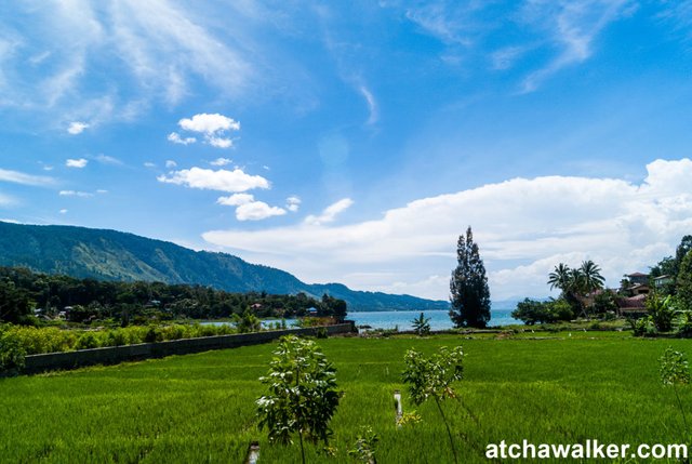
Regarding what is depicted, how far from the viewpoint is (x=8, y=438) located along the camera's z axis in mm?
6965

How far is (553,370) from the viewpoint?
577 inches

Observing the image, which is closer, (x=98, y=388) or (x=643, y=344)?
(x=98, y=388)

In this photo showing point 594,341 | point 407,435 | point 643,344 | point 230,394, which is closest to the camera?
point 407,435

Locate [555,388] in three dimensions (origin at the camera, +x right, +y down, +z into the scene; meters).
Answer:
(5.54, 4.15, 10.71)

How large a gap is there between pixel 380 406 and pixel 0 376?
13.3 metres

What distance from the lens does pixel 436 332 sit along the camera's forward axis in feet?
149

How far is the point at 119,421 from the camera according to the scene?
8016mm

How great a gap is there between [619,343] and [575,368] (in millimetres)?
14746

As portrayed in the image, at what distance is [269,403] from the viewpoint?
344 cm

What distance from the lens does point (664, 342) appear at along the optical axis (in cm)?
2622

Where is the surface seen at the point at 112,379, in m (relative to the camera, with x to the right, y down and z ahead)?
(-8.08, 5.10, 14.02)

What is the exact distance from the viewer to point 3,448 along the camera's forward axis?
643 centimetres

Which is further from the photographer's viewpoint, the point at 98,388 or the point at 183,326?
the point at 183,326

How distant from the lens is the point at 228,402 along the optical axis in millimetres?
9523

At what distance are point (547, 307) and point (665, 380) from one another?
6712 centimetres

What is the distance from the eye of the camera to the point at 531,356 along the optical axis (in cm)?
1969

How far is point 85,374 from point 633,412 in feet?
56.6

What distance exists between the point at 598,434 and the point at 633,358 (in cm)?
1389

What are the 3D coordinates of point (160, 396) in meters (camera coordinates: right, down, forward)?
(-4.79, 4.25, 10.45)

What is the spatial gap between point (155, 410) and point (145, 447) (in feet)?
8.86

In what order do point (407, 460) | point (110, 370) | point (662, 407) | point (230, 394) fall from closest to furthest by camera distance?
point (407, 460) < point (662, 407) < point (230, 394) < point (110, 370)
